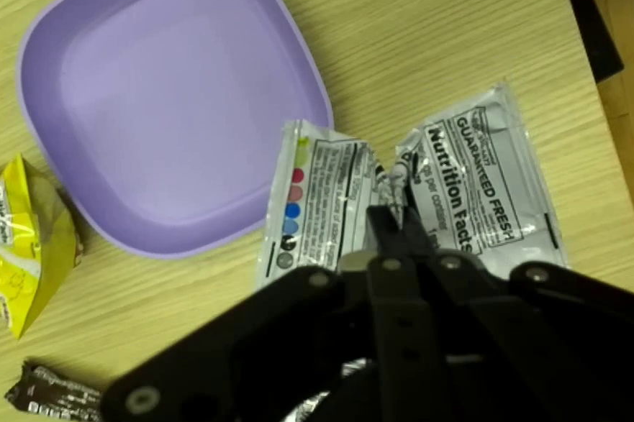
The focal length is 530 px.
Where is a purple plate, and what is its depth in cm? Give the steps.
Pixel: (168, 74)
Edge pixels: (53, 168), (299, 33)
Size in the image = √((299 − 53)² + (168 − 33)²) = 281 px
True size ≈ 18.3 cm
Depth = focal length × true size / size in the image = 530 × 18.3 / 281 = 34.5 cm
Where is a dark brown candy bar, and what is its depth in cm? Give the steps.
Pixel: (50, 396)
Edge pixels: (50, 416), (58, 374)
Size in the image = √((58 − 50)² + (416 − 374)²) = 43 px
True size ≈ 3.1 cm
Depth = focal length × true size / size in the image = 530 × 3.1 / 43 = 38.2 cm
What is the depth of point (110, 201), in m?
0.371
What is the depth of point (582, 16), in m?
0.949
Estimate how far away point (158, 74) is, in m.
0.354
